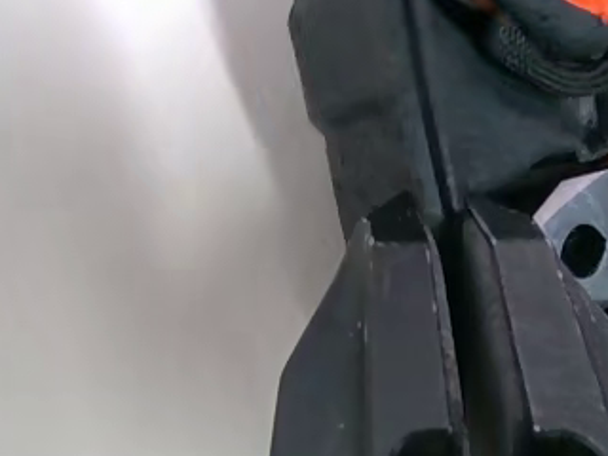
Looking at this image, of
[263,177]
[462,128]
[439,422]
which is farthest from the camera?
[263,177]

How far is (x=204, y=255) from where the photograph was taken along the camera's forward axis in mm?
119

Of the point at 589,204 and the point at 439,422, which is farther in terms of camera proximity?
the point at 589,204

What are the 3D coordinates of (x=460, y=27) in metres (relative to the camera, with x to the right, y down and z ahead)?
(0.022, -0.028, 0.103)

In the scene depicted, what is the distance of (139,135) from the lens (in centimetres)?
11.9

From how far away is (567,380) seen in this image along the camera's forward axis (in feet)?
0.209

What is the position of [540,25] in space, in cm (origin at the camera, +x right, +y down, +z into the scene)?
(3.4, -2.9, 10.3)

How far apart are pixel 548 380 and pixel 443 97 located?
0.043 metres

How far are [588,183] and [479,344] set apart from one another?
0.156ft

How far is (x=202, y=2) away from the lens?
0.425ft

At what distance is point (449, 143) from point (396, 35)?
0.015 m

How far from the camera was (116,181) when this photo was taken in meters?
0.116

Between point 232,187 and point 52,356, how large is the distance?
0.122ft

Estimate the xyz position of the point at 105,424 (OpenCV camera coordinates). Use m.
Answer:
(-0.027, 0.027, 0.108)

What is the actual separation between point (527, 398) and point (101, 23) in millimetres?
90

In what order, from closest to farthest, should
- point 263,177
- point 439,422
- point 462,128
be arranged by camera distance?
1. point 439,422
2. point 462,128
3. point 263,177

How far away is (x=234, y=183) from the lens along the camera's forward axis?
12.5 centimetres

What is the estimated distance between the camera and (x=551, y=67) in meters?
0.108

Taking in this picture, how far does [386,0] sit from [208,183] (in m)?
0.044

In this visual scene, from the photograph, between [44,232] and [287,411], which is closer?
[287,411]

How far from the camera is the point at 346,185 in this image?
0.344 feet

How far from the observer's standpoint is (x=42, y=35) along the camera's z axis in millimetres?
116
